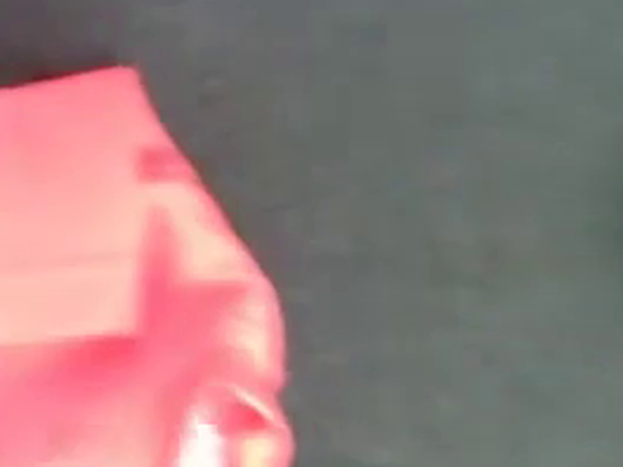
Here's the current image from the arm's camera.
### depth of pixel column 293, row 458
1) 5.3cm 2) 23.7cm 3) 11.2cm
2

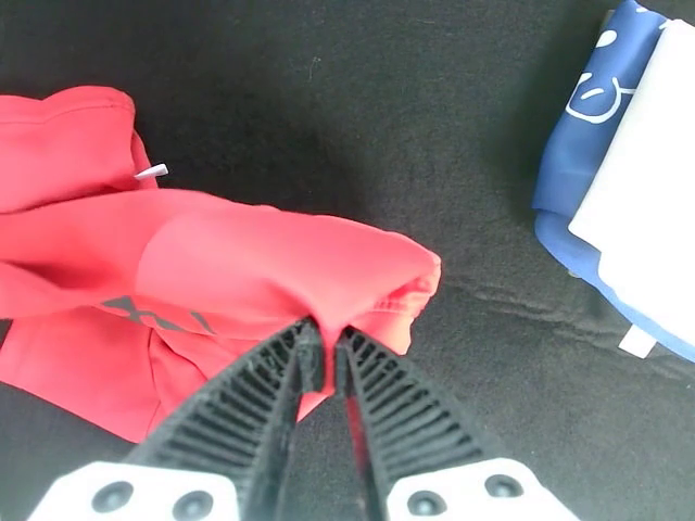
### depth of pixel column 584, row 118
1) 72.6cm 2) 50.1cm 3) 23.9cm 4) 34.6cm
3

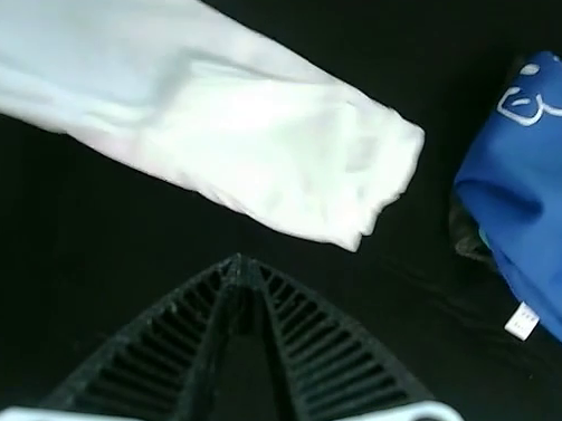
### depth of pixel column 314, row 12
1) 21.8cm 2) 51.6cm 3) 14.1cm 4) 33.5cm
4

